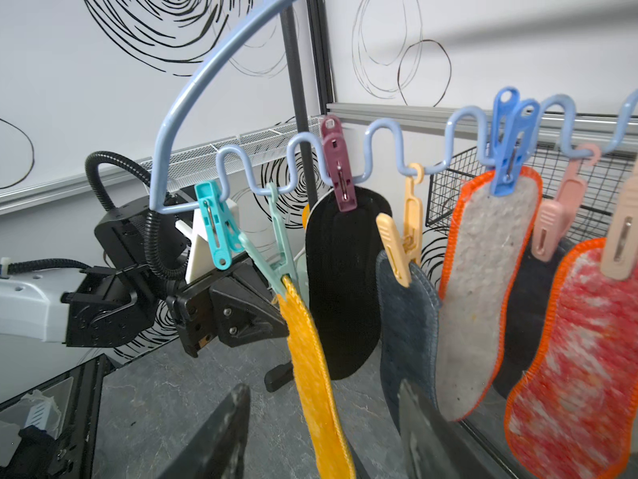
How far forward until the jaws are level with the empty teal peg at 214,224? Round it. 11 cm.
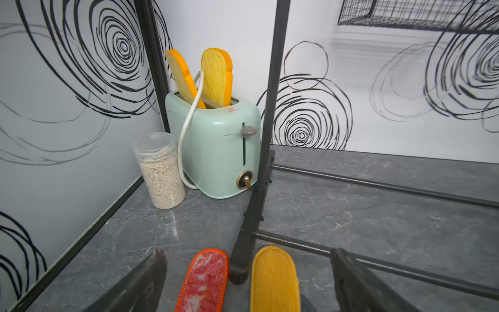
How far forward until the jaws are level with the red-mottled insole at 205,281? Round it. 8 cm.
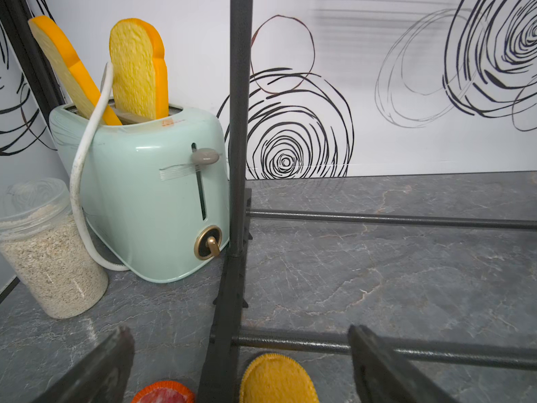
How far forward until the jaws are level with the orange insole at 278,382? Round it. 4 cm.
